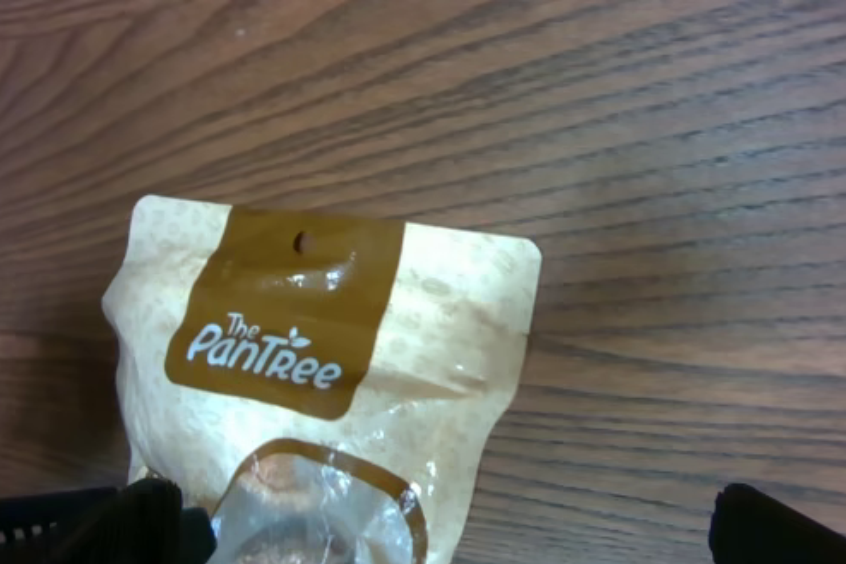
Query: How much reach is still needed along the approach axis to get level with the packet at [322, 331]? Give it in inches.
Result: The approach-axis offset between the TCP and the packet at [322, 331] is 3.3 in.
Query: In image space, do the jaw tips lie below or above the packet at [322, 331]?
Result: In the 2D image, the jaw tips are below the packet at [322, 331].
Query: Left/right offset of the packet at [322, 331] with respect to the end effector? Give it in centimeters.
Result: The left-right offset of the packet at [322, 331] with respect to the end effector is 4.0 cm to the left.
